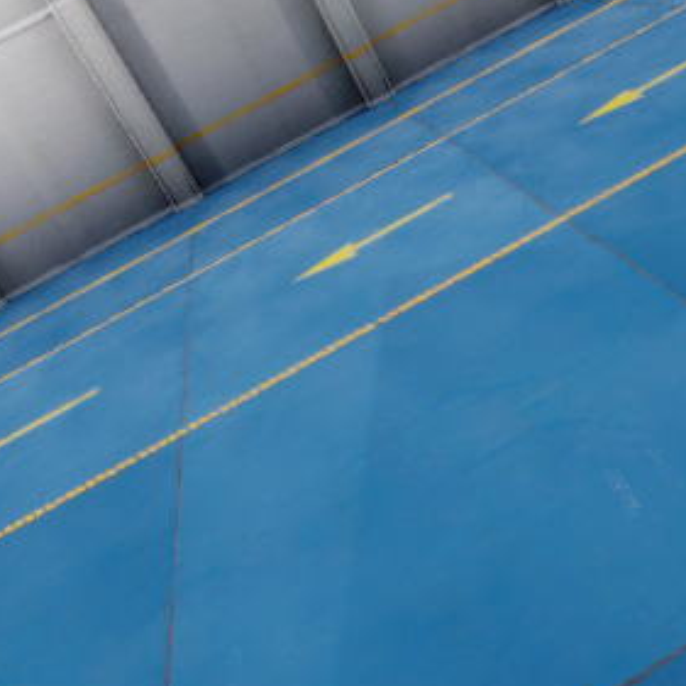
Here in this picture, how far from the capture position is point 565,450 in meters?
4.93

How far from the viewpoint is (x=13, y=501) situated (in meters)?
8.00

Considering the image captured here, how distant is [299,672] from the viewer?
469 centimetres

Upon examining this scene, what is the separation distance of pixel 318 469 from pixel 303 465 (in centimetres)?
18

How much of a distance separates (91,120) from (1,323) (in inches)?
146

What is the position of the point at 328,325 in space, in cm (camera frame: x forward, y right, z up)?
(774, -13, 22)

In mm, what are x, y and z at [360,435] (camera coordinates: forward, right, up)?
(6081, 141, -628)

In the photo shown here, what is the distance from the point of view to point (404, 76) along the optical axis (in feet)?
45.5

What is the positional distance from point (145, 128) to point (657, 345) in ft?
34.6

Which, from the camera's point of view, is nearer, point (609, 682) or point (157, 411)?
point (609, 682)

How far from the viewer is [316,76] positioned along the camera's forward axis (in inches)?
536

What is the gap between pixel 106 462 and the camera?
25.3 feet

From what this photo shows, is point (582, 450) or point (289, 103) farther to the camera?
point (289, 103)

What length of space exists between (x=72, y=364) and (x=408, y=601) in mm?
6858

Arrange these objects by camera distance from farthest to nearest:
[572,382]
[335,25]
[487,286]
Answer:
[335,25] → [487,286] → [572,382]

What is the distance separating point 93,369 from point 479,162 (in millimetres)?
5271

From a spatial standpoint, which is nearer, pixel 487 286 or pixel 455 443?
pixel 455 443

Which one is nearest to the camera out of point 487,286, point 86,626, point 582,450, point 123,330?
point 582,450

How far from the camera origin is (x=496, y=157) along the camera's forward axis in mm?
9105

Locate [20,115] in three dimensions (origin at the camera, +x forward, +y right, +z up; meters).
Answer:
(13.16, -5.53, 3.94)

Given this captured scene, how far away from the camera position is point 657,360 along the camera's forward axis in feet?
16.8

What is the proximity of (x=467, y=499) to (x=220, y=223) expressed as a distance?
8.27m

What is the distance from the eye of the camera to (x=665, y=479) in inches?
173
